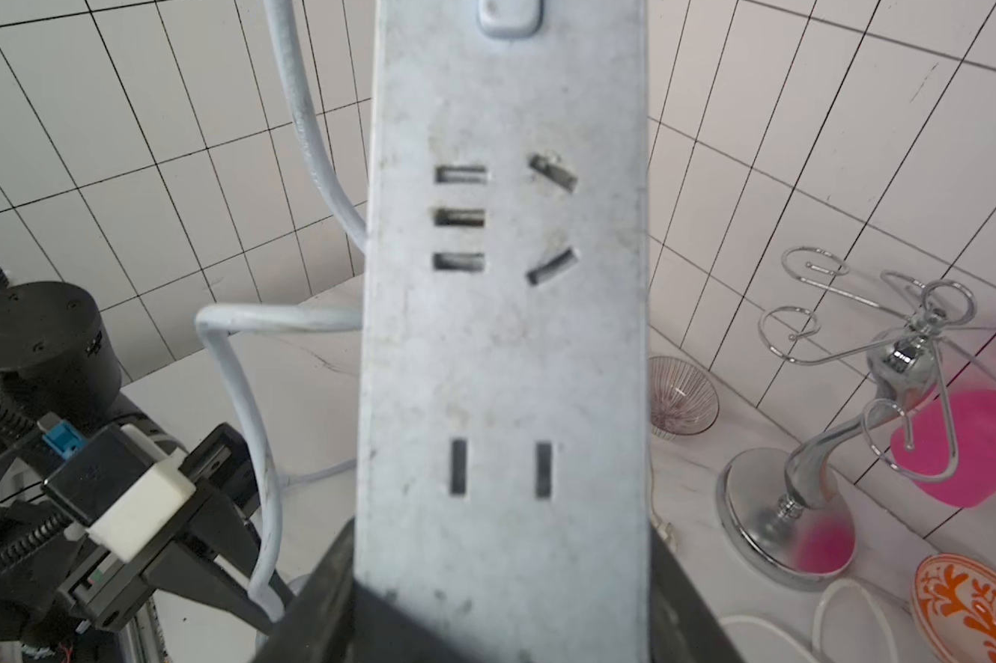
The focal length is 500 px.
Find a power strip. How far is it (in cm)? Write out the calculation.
Pixel: (505, 316)
Endpoints: (365, 258), (647, 258)
Size in the image = 647 − 365 = 282 px
Actual size ≈ 4.2 cm
Depth = focal length × actual size / size in the image = 500 × 4.2 / 282 = 7.4 cm
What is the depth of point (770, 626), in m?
0.508
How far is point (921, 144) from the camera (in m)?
0.457
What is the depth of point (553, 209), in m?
0.075
